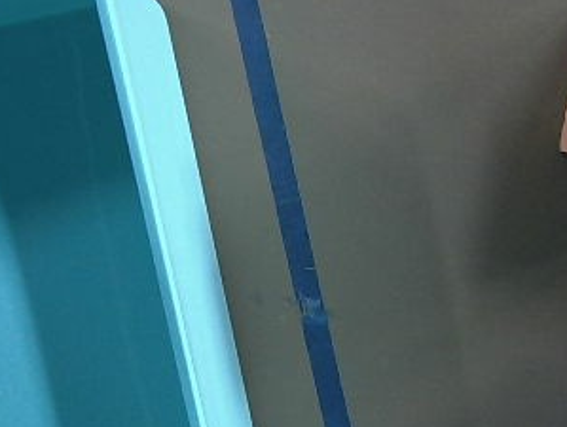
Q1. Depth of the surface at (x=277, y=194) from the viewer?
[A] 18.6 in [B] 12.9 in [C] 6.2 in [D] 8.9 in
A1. [B]

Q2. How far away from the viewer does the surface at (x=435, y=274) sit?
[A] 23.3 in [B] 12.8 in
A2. [B]

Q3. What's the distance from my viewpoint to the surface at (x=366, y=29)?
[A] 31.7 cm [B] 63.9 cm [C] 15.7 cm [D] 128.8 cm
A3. [A]

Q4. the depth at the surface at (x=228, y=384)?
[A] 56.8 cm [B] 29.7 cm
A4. [B]

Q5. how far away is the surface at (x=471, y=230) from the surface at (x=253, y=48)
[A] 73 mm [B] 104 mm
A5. [B]

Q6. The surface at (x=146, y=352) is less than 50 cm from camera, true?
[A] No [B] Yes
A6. [B]

